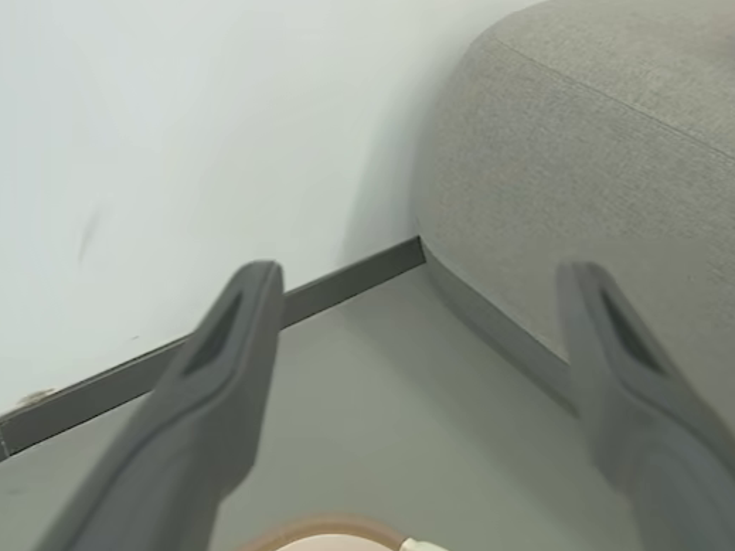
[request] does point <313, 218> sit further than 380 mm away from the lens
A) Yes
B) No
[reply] A
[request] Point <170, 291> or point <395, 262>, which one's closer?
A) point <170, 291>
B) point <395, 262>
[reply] A
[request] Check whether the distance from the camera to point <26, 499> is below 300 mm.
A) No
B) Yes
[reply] A
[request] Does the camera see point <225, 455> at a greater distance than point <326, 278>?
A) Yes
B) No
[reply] B
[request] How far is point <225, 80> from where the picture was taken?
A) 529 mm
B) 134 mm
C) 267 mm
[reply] A
